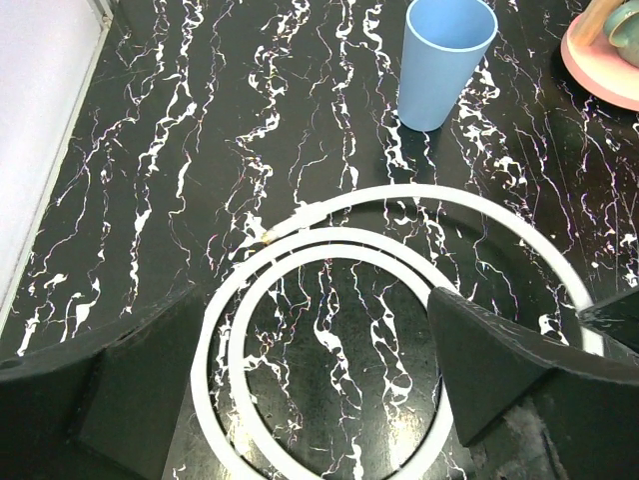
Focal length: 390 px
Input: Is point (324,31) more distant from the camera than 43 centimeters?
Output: yes
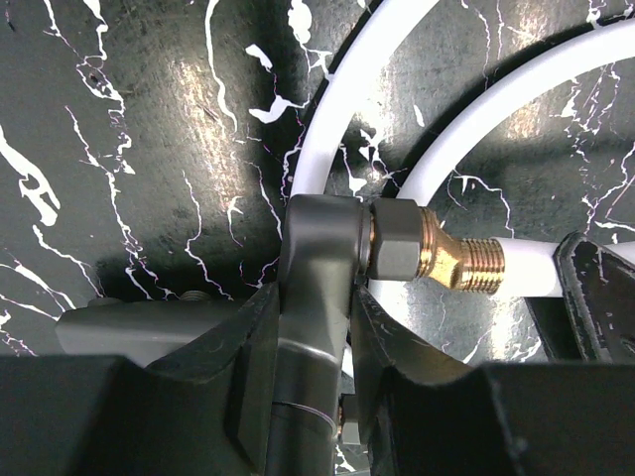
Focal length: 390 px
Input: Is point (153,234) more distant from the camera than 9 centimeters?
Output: yes
